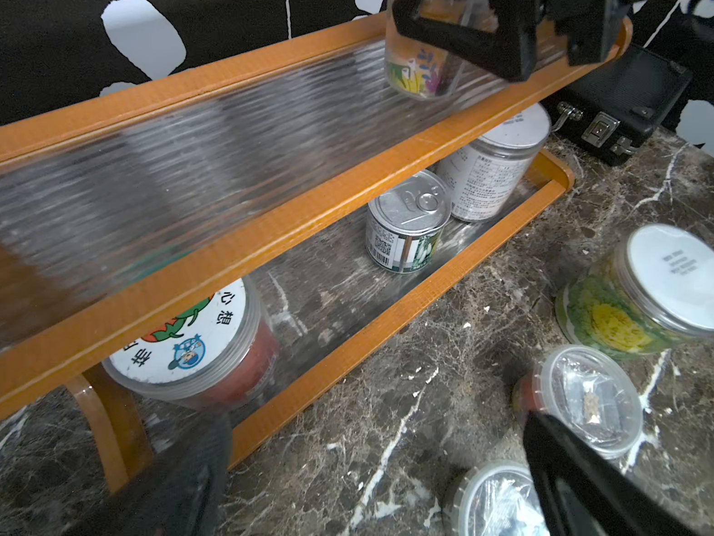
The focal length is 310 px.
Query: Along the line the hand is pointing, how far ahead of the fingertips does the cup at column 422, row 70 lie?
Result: 0.152 m
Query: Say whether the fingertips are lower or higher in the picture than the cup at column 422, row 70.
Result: lower
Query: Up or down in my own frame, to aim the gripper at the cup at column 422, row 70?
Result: up
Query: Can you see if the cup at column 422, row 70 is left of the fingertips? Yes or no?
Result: no
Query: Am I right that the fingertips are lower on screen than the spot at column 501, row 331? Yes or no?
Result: yes
